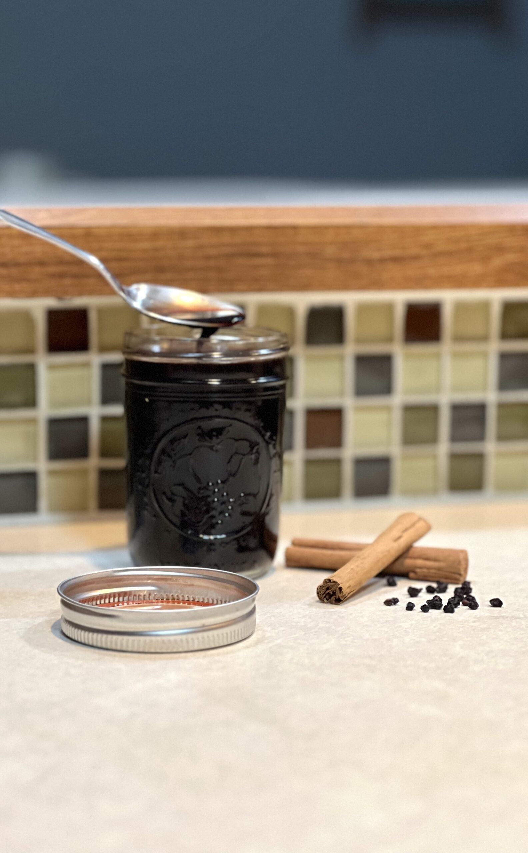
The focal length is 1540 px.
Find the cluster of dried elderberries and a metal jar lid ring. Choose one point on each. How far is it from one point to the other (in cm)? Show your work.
Cluster of dried elderberries: pixel (438, 601), depth ≈ 61.9 cm
Metal jar lid ring: pixel (158, 608), depth ≈ 59.8 cm
Difference across the image ≈ 11.1 cm
Depth difference = 61.9 − 59.8 = 2.1 cm
Total distance = √(difference across the image² + depth difference²) = √(11.1² + 2.1²) = 11.3 cm
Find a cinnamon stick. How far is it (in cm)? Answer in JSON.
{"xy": [403, 565], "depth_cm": 66.3}
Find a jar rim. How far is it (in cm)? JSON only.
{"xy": [203, 348], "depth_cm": 62.1}
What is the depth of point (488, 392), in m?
0.800
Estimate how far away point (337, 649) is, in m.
0.574
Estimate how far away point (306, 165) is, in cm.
77.5
